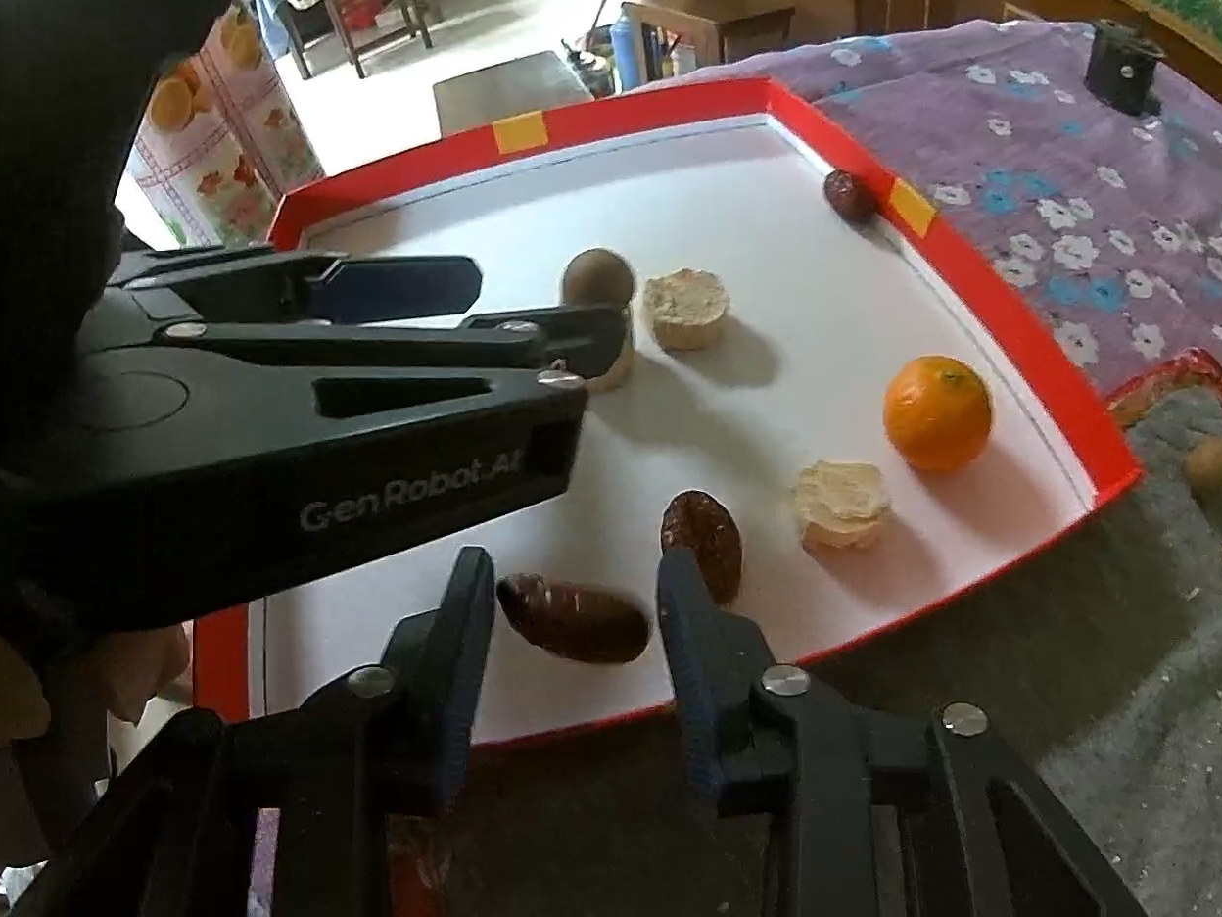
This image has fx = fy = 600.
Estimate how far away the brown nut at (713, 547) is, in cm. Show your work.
Physical span ≈ 2.6 cm
Edge pixels: (668, 503), (742, 576)
Apparent span = √((742 - 668)² + (576 - 503)²) = 104 px
Depth = focal length × physical span / apparent span = 600 × 2.6 / 104 = 15.0 cm
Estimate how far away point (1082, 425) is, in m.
0.135
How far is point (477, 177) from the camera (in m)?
0.288
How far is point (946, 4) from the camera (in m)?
0.971
